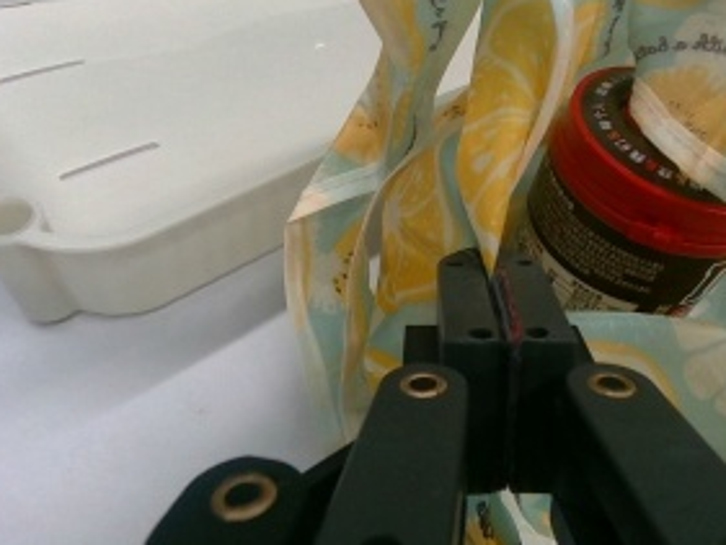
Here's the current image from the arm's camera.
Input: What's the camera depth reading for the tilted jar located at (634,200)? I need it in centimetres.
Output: 13.4
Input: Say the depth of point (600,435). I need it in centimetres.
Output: 6.0
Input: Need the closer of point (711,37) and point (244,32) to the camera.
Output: point (711,37)
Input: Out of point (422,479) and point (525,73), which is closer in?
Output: point (422,479)
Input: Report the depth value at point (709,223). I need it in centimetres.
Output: 13.1
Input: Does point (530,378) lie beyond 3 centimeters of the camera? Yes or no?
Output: yes
